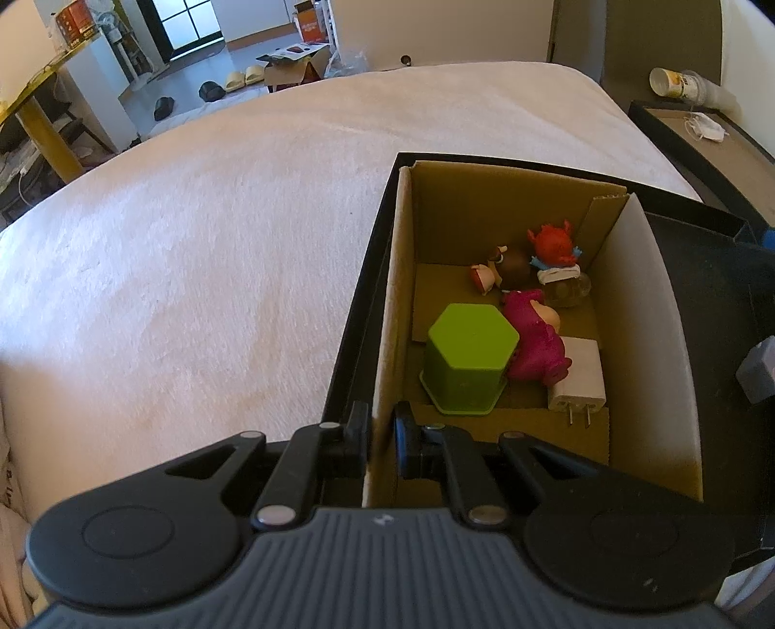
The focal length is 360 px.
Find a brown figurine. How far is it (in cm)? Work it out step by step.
Position in the image: (507, 269)
Edges: (496, 247), (503, 290)
Span in the image = √((503 − 496)² + (290 − 247)²) = 44 px
Physical span ≈ 2.8 cm
Depth = focal length × physical span ÷ span in the image = 360 × 2.8 ÷ 44 = 22.9 cm
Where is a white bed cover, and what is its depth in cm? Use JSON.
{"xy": [176, 295], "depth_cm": 27.3}
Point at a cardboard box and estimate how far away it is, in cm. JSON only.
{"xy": [453, 210], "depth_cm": 19.9}
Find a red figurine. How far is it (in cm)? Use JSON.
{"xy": [539, 357], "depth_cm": 17.2}
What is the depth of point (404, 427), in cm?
10.5
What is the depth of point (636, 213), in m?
0.155
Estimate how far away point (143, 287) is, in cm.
28.6
